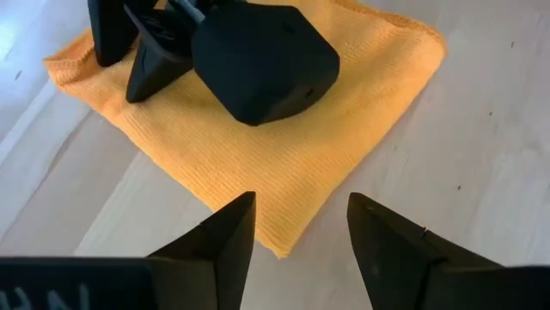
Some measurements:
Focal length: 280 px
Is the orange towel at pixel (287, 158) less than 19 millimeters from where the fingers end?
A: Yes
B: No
B
